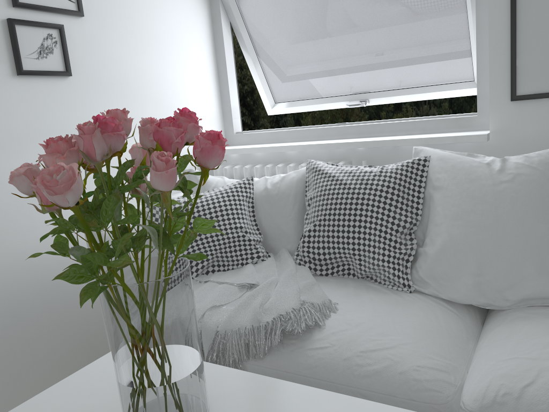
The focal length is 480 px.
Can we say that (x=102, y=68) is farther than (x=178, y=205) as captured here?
Yes

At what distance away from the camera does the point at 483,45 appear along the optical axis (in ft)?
6.51

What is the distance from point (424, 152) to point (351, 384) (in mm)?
932

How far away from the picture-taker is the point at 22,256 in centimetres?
173

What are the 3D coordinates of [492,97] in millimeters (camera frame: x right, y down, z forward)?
(868, -431, 1889)

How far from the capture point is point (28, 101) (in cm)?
174

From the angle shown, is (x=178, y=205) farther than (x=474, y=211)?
Yes

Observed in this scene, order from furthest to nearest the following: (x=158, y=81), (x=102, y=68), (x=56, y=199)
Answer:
(x=158, y=81) > (x=102, y=68) > (x=56, y=199)

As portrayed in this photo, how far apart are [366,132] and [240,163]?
699mm

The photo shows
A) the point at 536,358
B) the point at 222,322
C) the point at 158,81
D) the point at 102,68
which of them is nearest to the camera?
the point at 536,358

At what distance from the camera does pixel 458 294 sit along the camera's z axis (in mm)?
1492

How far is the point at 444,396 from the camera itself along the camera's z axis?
3.76 ft

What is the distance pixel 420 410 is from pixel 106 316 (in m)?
0.78

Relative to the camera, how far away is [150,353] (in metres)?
0.82

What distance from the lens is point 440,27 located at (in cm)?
227

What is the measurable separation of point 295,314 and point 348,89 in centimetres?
165

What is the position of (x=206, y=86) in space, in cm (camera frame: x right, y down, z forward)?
(-37, -65, 261)

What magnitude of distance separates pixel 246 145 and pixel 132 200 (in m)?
0.75

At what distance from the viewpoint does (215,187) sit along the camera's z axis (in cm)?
201

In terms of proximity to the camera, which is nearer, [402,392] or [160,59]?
[402,392]

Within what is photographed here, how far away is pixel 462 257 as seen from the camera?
4.91 feet

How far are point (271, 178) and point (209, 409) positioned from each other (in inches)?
48.8

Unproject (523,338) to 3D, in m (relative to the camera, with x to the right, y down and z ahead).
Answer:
(0.65, 0.35, 1.25)
